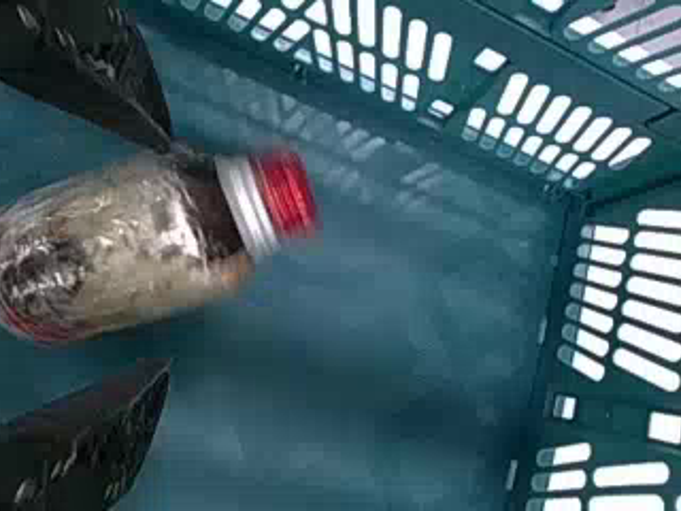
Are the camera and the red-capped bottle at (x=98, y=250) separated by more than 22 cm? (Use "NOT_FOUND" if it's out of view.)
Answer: no
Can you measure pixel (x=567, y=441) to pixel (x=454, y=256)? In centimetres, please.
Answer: 12.4 cm
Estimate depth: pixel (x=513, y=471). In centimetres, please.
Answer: I'd say 28.0 cm.
